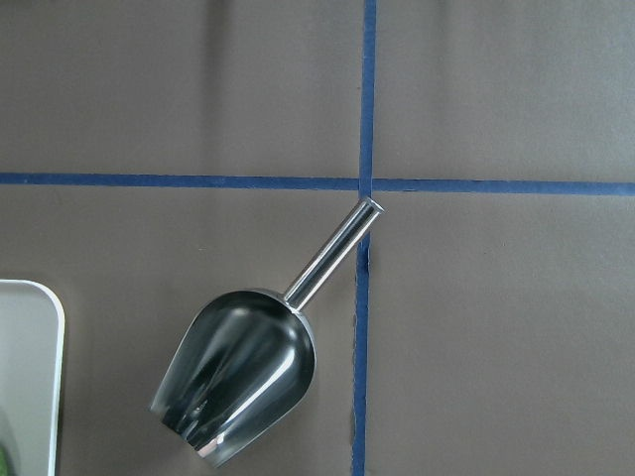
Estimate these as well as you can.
The photo places the point at (392,449) at a depth of 36cm.
The point at (408,379) lies at roughly 36cm from the camera.
Looking through the camera, the point at (266,190) is about 38cm away.
The point at (482,83) has a depth from the camera of 37cm.
